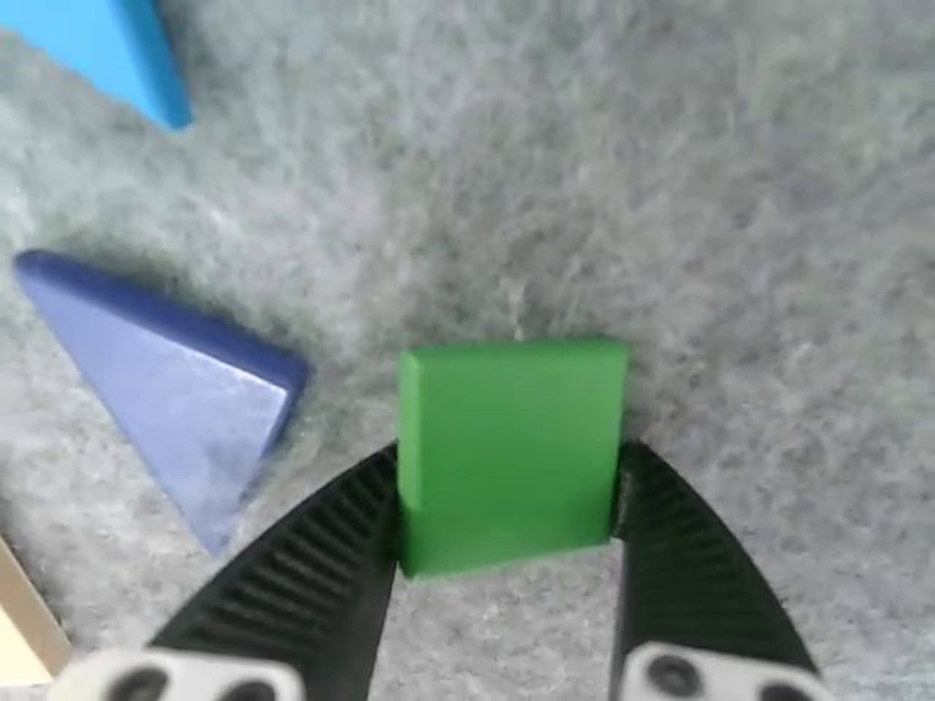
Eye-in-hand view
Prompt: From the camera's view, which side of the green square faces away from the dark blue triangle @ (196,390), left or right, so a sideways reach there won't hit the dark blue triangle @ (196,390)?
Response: right

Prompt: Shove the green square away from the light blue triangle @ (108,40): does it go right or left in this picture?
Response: right

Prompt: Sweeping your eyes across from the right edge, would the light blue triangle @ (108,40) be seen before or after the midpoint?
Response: after

